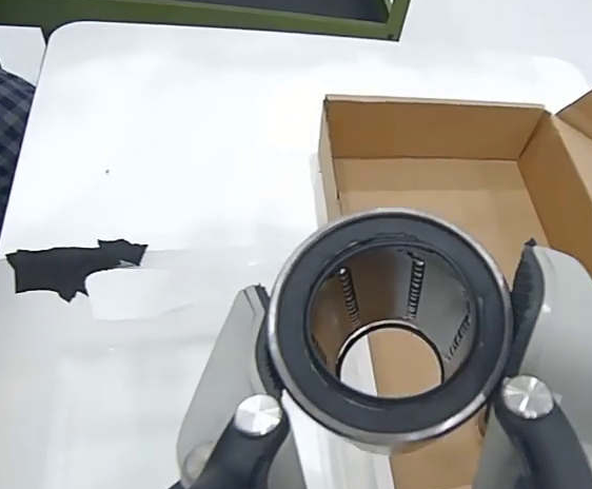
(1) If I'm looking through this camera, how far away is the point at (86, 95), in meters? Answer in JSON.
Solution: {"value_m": 0.52}
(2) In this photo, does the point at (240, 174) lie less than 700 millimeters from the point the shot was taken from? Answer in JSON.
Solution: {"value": true}
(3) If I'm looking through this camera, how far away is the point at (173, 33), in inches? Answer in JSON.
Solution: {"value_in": 23}
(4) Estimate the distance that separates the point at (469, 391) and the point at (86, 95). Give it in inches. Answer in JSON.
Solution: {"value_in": 20}
